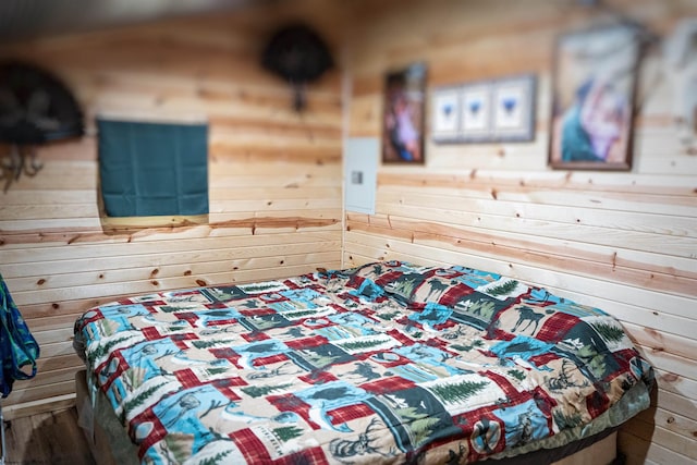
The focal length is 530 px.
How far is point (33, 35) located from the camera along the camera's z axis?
1350 mm

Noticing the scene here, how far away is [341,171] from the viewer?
284 centimetres

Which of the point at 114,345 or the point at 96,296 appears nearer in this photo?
the point at 114,345

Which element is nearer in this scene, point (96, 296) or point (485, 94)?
point (485, 94)

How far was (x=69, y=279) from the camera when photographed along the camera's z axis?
2.38 meters

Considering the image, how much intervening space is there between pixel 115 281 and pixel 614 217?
213 cm

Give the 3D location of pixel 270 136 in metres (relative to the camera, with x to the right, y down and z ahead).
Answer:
(-0.36, -0.44, 2.45)

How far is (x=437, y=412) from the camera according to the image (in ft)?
4.67

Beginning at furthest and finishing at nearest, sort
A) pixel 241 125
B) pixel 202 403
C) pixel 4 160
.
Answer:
1. pixel 241 125
2. pixel 4 160
3. pixel 202 403

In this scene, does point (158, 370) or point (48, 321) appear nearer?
point (158, 370)

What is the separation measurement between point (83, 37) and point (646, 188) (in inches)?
72.7

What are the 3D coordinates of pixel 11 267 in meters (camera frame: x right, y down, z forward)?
(-1.44, 0.15, 2.26)

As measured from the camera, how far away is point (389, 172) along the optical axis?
268 cm

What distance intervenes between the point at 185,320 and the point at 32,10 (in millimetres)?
1201

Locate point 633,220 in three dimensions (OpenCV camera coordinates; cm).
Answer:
(99, -4, 184)

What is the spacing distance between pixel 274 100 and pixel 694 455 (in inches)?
79.7

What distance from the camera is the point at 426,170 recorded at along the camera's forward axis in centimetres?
250

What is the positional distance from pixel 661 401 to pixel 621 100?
3.44 ft

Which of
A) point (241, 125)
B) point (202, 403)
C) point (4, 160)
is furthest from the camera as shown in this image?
point (241, 125)

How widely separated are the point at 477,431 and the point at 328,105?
5.22 ft

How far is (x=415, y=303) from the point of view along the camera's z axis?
223cm

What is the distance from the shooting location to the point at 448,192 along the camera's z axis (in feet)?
8.10

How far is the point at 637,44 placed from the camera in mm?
1403
